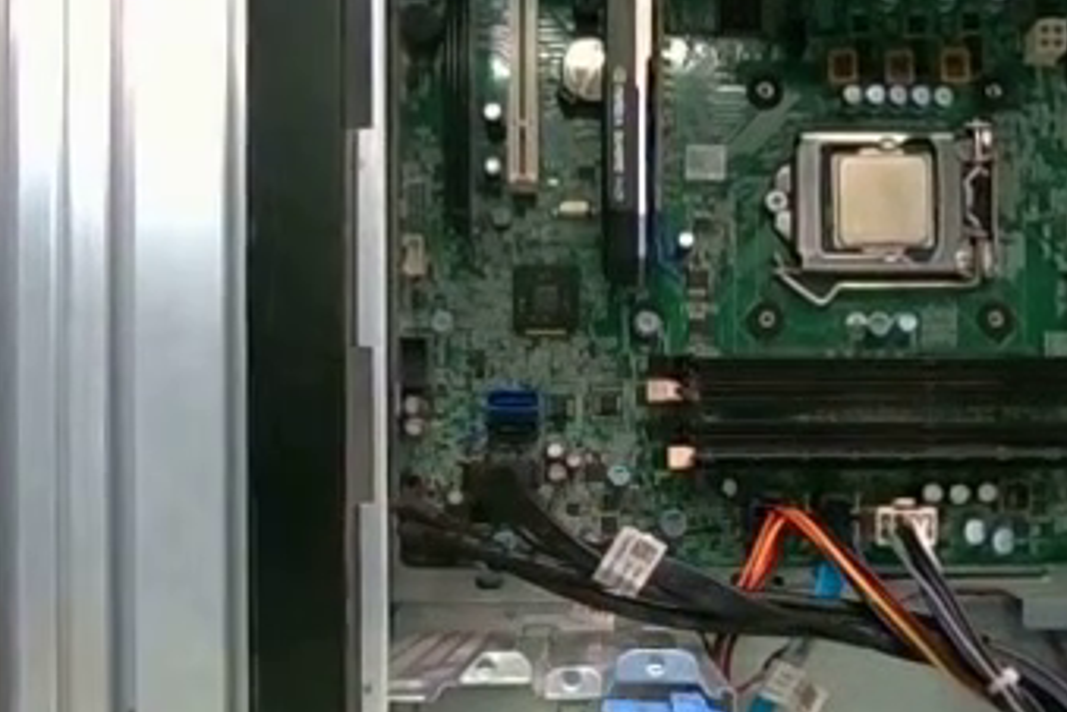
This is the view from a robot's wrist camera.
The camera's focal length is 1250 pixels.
- Sliding the camera sideways to centre the CPU socket, which way should it move, left or right?
- Right
- With pixel x increasing to the right, is the motherboard near [772, 111]'s x-coordinate minus the image centre's x negative or positive?
- Positive
